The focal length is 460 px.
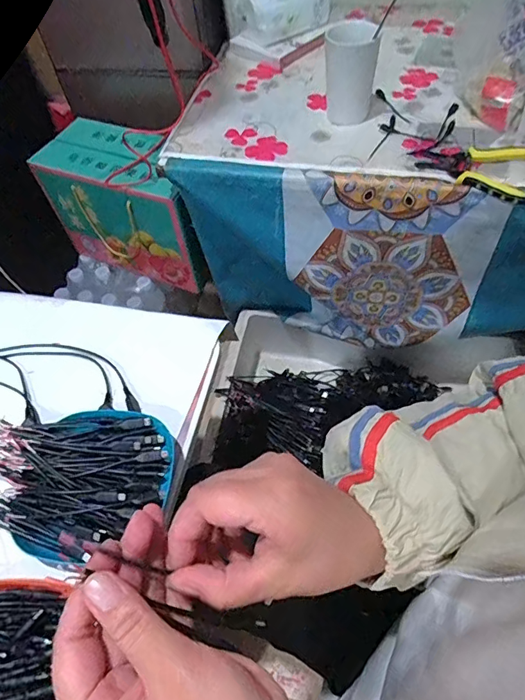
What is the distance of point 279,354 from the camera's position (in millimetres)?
1102

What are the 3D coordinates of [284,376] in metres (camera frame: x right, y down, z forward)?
(0.043, 0.052, 0.929)

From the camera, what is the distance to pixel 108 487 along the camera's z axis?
1.347ft

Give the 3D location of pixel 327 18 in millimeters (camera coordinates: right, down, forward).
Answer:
(121, -616, 858)

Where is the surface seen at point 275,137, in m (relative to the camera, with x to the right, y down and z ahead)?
(0.019, -0.328, 0.712)

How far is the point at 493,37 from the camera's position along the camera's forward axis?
2.186 feet

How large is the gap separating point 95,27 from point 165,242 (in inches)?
15.74

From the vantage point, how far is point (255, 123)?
73.5 centimetres

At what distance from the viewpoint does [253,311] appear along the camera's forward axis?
976 mm

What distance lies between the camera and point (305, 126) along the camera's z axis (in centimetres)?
72.5

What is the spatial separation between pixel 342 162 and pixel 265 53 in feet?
1.07

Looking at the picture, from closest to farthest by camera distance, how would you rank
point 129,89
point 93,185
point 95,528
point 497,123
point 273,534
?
point 273,534 < point 95,528 < point 497,123 < point 93,185 < point 129,89

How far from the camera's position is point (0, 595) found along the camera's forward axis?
14.54 inches

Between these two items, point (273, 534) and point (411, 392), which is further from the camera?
point (411, 392)

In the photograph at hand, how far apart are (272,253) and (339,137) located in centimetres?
20.8

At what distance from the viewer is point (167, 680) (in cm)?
19.6

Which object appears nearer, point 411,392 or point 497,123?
point 497,123

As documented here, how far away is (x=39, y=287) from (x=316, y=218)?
0.66 m

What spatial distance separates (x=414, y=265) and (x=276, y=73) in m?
0.43

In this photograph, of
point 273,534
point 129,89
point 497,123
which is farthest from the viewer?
point 129,89

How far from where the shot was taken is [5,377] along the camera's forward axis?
20.57 inches

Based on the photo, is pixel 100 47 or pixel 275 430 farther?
pixel 100 47

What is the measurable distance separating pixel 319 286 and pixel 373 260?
10.7cm
